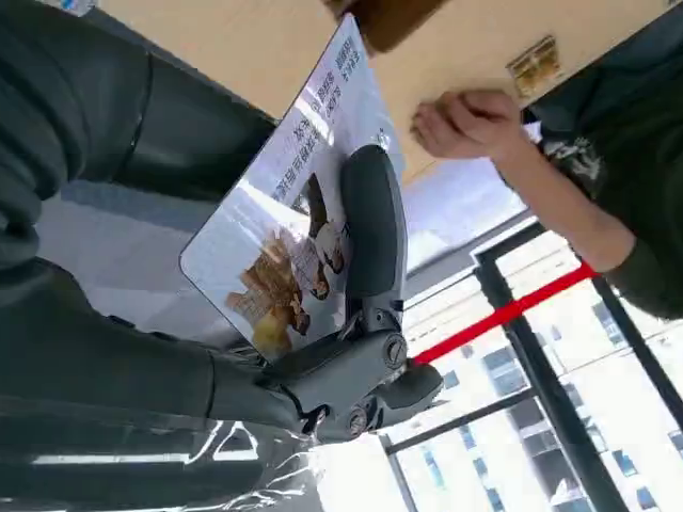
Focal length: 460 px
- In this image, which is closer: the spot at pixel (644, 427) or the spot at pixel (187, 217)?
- Going with the spot at pixel (187, 217).
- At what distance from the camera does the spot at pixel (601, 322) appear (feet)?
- Maybe 9.4 feet.
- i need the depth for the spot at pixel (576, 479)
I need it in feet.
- 8.9 feet or so.
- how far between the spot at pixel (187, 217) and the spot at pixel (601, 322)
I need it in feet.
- Close to 8.3 feet.
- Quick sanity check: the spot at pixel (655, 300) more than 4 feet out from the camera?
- no
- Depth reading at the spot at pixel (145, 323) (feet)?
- Looks like 8.4 feet.
